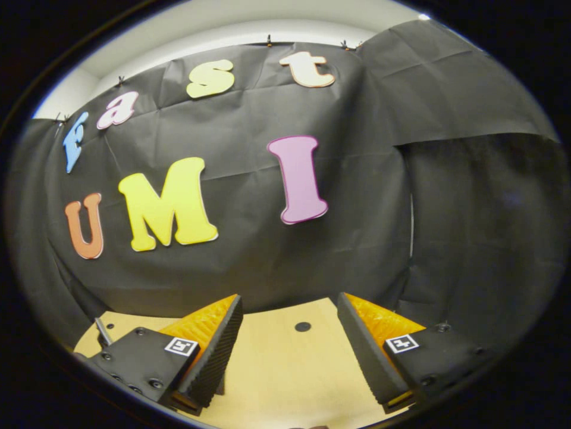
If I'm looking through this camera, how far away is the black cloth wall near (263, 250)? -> About 74.6 centimetres.
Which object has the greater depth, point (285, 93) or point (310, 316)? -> The more distant is point (285, 93).
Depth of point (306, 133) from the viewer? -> It's about 77.2 centimetres away.
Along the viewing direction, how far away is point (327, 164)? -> Roughly 77.0 centimetres.
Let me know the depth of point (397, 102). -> Roughly 69.4 centimetres from the viewpoint.
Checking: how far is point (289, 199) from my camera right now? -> Estimated at 73.7 centimetres.
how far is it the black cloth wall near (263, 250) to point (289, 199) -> That's roughly 24.6 centimetres.
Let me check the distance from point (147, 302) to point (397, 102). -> The distance is about 169.6 centimetres.
